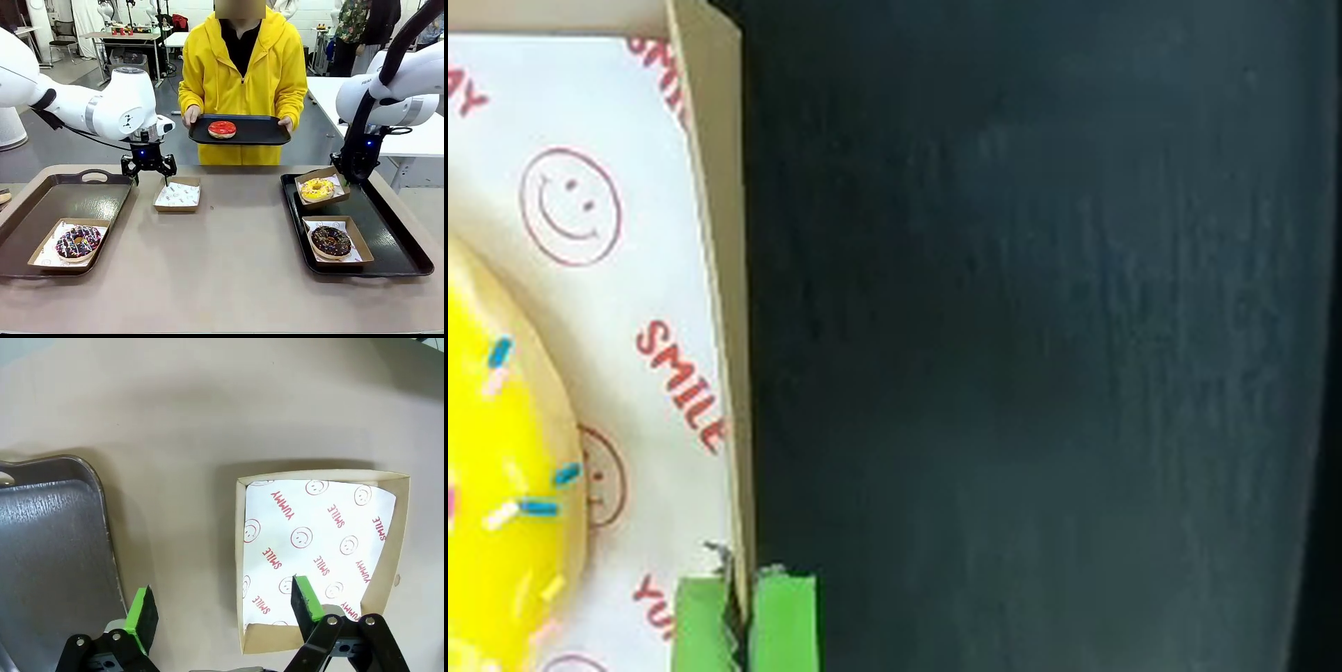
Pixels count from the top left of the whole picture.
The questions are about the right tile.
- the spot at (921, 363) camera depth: 0.226 m
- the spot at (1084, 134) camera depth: 0.213 m
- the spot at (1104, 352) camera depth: 0.228 m
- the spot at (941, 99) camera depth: 0.210 m
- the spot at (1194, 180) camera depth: 0.218 m
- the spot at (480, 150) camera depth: 0.158 m
